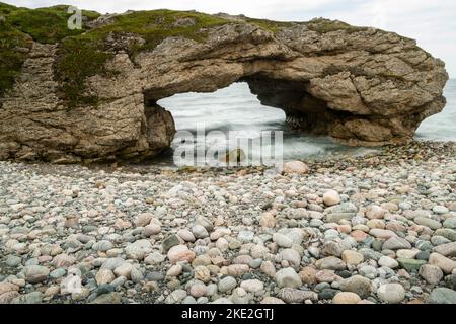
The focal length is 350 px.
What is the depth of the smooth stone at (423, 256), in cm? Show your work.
Edges: (415, 256), (429, 256)
True size ≈ 16.8 cm
Size in pixels = 429 − 415 = 14 px
Depth = focal length × true size / size in pixels = 350 × 16.8 / 14 = 420.0 cm
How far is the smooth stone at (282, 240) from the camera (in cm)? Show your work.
Edges: (272, 237), (292, 243)
True size ≈ 29.6 cm
Size in pixels = √((292 − 272)² + (243 − 237)²) = 21 px
Depth = focal length × true size / size in pixels = 350 × 29.6 / 21 = 493.3 cm
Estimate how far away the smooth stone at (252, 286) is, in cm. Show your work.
Edges: (240, 285), (264, 285)
True size ≈ 26.4 cm
Size in pixels = 264 − 240 = 24 px
Depth = focal length × true size / size in pixels = 350 × 26.4 / 24 = 385.0 cm
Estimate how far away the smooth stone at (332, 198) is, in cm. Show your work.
Edges: (322, 198), (340, 198)
True size ≈ 33.9 cm
Size in pixels = 340 − 322 = 18 px
Depth = focal length × true size / size in pixels = 350 × 33.9 / 18 = 659.2 cm
